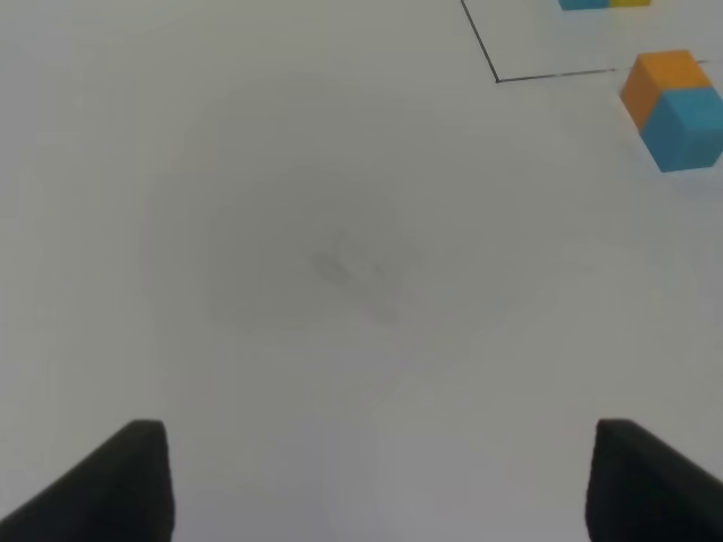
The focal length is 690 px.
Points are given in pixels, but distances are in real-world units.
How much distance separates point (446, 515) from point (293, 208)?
21.5 centimetres

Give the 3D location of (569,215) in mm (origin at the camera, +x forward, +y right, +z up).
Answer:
(460, 140, 35)

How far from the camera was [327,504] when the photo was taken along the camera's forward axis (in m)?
0.347

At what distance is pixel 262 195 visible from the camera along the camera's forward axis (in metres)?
0.459

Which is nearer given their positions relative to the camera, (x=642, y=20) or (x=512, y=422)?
(x=512, y=422)

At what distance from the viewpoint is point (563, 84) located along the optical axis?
0.535 metres

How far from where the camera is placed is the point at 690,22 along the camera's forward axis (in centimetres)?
58.5

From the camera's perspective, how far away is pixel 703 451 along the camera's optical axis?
1.213ft

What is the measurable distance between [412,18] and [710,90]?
0.234 meters

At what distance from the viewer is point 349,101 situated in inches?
20.22

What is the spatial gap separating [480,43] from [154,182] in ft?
0.927

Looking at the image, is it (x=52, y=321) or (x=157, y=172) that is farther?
(x=157, y=172)

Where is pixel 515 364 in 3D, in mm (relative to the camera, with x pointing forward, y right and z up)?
(395, 89, -56)

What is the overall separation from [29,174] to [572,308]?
1.186 ft

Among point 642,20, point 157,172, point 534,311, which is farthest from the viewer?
point 642,20

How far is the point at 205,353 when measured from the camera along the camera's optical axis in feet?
1.285

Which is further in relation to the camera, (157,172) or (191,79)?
(191,79)

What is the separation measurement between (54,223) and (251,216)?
123 millimetres

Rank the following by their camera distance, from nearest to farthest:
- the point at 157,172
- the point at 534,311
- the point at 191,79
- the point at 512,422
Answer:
the point at 512,422 < the point at 534,311 < the point at 157,172 < the point at 191,79

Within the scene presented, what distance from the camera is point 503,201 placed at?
464 mm

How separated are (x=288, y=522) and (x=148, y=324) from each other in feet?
0.462

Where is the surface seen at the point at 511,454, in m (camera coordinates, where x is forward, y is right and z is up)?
(0.365, 0.080, -0.099)

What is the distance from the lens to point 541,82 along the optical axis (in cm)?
53.4
